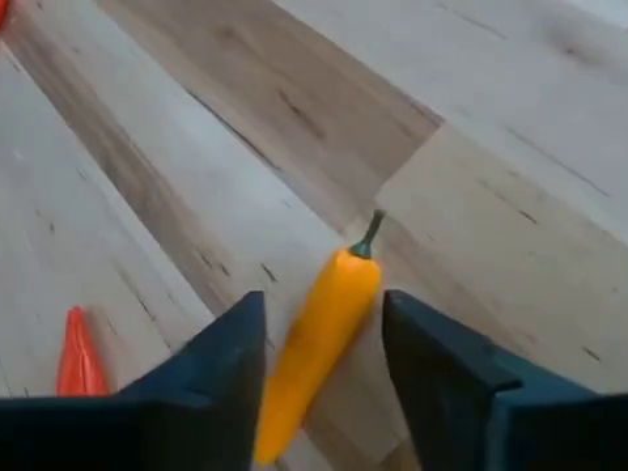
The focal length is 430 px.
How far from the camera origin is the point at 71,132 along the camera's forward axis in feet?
0.549

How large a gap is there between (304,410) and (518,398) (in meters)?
0.064

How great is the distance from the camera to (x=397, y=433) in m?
0.104

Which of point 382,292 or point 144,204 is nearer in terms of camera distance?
point 382,292

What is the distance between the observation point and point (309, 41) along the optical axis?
0.139 metres

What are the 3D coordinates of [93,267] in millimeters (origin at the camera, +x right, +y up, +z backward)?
(-79, -11, -147)

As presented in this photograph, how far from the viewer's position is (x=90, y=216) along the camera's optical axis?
0.153 metres

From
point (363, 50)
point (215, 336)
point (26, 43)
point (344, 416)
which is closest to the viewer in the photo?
point (215, 336)

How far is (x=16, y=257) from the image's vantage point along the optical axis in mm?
161

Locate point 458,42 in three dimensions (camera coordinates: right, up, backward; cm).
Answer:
(4.1, 5.5, -12.2)

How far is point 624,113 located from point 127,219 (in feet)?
0.489

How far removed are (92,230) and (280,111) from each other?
0.268 ft

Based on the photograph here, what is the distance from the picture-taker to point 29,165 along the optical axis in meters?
0.171

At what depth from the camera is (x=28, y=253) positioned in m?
0.160

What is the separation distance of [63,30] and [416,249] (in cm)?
18.5

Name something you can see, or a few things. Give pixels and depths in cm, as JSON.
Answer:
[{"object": "yellow-orange pepper", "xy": [318, 334], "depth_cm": 10.5}]

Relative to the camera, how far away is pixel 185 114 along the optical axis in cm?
15.0

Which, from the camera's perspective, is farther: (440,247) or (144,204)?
(144,204)
